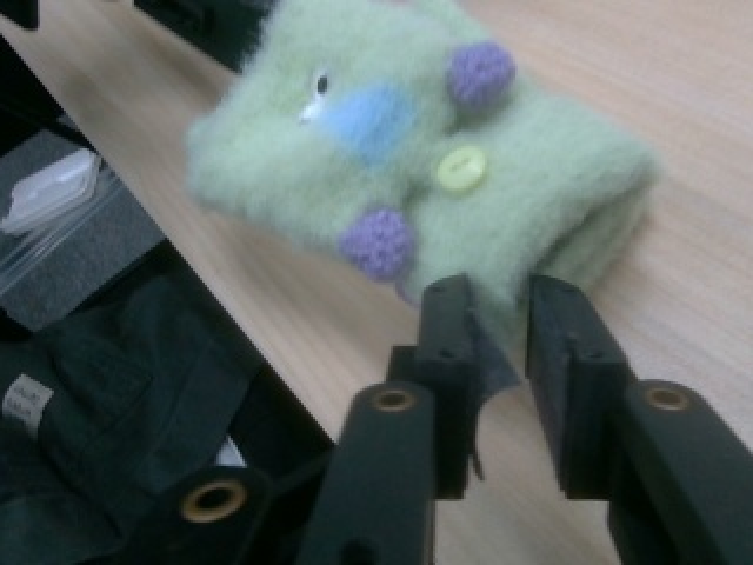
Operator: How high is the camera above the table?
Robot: 5.0 inches
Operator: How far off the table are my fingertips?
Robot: 1.0 inches
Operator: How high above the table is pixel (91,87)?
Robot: 0.0 inches
